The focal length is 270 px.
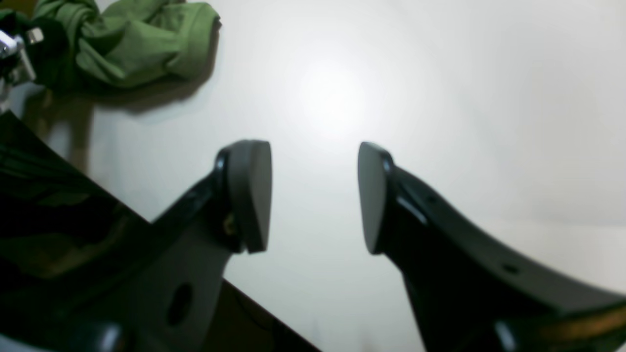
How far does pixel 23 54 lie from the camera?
268 mm

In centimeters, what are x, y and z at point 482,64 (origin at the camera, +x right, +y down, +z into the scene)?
(16.6, -11.0, 26.3)

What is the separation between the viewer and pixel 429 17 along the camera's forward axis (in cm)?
28.0

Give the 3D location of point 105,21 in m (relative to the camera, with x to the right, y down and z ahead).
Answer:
(-0.235, -0.175, 0.299)

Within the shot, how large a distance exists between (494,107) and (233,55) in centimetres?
28.2

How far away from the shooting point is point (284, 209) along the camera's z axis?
0.856 feet

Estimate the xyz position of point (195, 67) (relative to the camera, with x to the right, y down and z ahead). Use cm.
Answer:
(-13.4, -12.3, 30.2)

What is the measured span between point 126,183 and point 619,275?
1.519 ft

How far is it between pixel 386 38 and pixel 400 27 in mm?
18

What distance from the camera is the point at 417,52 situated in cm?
27.5

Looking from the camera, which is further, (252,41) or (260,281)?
(252,41)

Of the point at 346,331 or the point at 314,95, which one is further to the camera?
the point at 314,95

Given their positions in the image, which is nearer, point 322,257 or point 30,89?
point 322,257

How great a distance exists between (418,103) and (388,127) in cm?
3.9

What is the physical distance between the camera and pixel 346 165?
0.262 metres

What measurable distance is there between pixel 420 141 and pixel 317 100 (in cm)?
11.2

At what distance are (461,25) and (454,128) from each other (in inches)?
4.45

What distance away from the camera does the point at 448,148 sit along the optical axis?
25.1 cm

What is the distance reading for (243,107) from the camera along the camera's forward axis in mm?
293

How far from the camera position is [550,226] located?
226 mm

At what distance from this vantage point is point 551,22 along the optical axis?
0.263 meters
